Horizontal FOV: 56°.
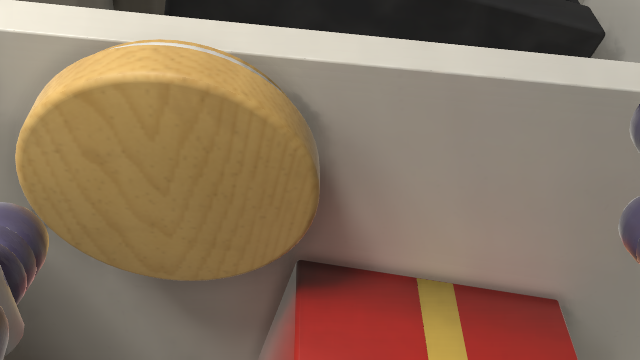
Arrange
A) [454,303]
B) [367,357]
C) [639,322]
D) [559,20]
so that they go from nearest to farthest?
[367,357], [454,303], [639,322], [559,20]

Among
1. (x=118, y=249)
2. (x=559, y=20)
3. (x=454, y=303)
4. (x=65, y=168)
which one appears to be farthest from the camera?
(x=559, y=20)

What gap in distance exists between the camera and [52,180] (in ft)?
0.647

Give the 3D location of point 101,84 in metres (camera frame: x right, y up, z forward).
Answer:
(-0.062, 0.027, 0.170)

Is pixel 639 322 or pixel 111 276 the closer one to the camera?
pixel 111 276

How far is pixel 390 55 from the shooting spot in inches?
7.94

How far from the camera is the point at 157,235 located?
218mm

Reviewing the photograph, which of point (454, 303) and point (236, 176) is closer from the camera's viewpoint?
point (236, 176)

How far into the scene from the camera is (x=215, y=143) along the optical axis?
0.186 metres

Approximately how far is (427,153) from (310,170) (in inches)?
2.06

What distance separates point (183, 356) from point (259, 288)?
7.9 centimetres

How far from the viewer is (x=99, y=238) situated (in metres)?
0.218

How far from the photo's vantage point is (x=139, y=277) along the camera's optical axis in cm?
27.8

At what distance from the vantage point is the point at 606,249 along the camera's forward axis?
0.874ft

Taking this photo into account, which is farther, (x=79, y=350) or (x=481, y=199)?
(x=79, y=350)

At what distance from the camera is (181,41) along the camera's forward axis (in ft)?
0.618

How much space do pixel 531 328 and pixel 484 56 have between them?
5.35 inches

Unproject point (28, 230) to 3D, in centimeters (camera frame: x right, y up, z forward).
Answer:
(-6.0, -1.0, 12.4)

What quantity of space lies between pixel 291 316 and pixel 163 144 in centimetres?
10.5

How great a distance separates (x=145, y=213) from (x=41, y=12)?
0.240 feet

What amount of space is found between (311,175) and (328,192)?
43mm

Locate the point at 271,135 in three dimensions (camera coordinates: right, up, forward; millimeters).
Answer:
(-15, 14, 184)

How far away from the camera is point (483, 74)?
0.658ft
